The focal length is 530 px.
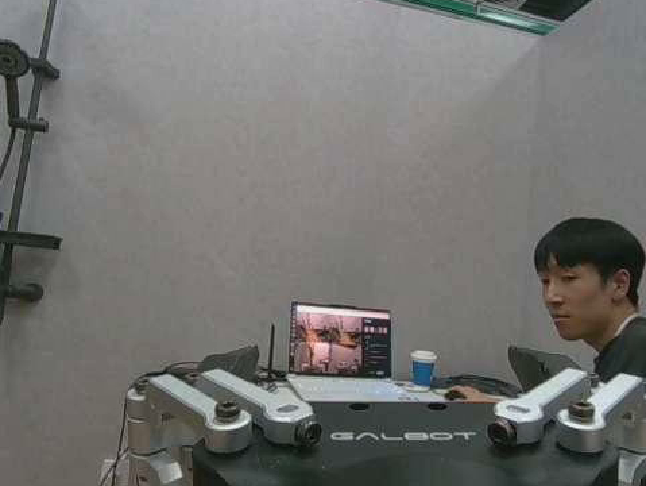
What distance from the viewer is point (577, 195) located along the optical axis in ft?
5.970

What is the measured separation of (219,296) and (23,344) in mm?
625

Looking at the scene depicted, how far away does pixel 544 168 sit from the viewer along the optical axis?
6.723ft

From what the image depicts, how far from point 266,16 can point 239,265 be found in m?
0.930

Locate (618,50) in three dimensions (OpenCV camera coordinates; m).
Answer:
(0.993, -0.648, 1.687)

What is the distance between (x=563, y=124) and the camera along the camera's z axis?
6.413 feet

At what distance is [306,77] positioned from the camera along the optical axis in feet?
6.511

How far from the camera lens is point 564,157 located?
1924mm

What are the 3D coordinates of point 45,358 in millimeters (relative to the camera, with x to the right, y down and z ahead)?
(-892, 371, 1764)

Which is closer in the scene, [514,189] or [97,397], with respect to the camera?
[97,397]

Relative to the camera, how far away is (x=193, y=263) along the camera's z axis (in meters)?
1.869

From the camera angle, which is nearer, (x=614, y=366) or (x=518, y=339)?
(x=614, y=366)

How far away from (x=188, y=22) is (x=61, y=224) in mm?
835

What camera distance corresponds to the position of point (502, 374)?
204.9 centimetres

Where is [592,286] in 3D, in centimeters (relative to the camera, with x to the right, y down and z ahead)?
(53.3, 8.6, 100.6)

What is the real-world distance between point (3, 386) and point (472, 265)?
167.6 cm

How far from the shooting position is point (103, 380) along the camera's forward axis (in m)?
1.793

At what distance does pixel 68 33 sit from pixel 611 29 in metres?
1.864

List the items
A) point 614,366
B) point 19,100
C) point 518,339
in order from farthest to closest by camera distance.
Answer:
point 518,339
point 19,100
point 614,366

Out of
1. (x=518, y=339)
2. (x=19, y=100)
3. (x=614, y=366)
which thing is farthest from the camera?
(x=518, y=339)

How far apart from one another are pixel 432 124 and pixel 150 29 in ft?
3.600

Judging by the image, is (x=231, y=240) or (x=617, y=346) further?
(x=231, y=240)

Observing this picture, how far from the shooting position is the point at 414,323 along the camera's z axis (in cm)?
200.4
